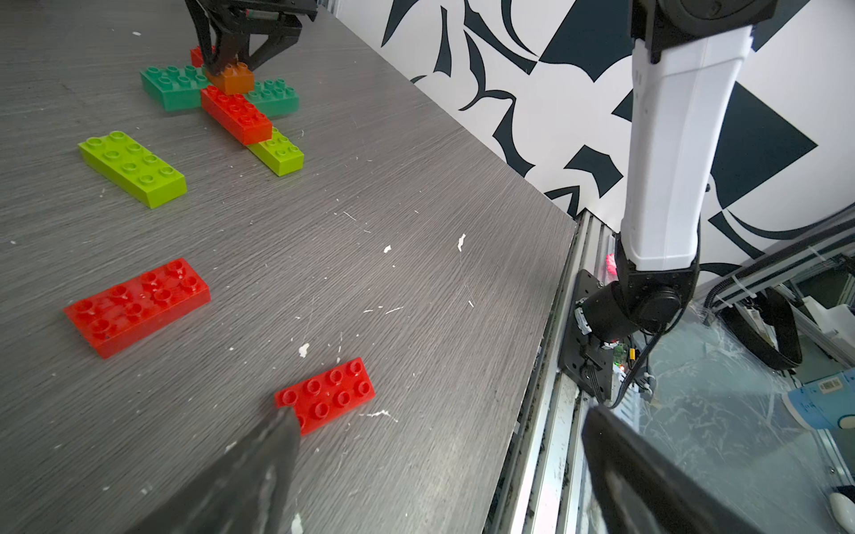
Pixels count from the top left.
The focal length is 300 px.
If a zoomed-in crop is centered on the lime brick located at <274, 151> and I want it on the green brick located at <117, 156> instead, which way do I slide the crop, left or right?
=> Left
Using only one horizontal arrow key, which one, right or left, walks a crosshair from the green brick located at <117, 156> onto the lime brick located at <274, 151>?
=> Right
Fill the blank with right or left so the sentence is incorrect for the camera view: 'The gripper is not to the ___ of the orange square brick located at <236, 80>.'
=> Right
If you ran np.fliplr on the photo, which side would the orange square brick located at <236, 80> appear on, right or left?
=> Right
